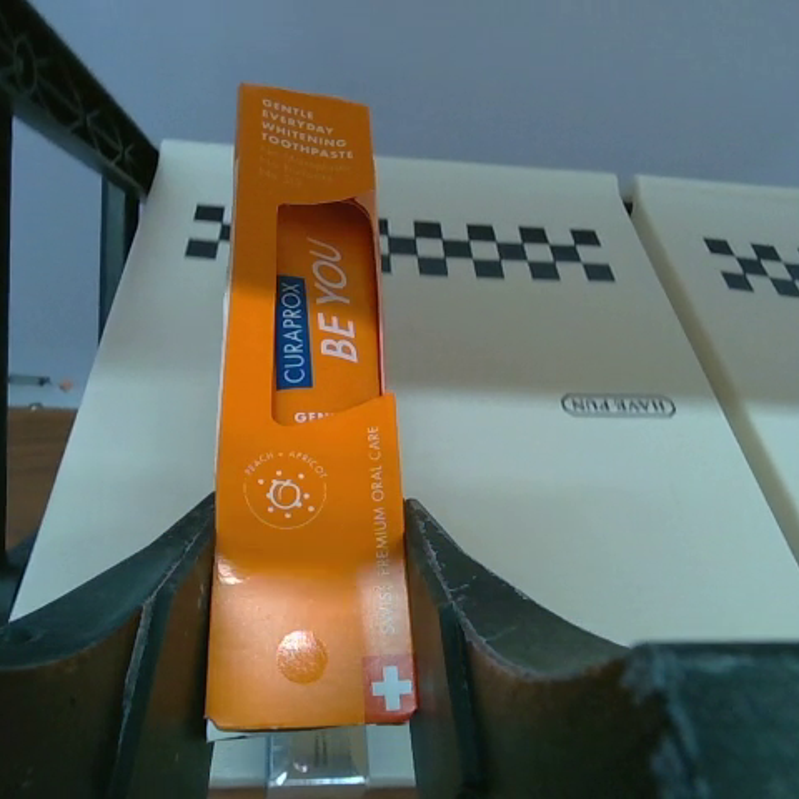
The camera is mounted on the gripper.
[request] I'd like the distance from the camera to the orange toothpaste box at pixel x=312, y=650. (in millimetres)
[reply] 118 mm
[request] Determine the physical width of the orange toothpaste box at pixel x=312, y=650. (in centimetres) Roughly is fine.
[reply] 4 cm
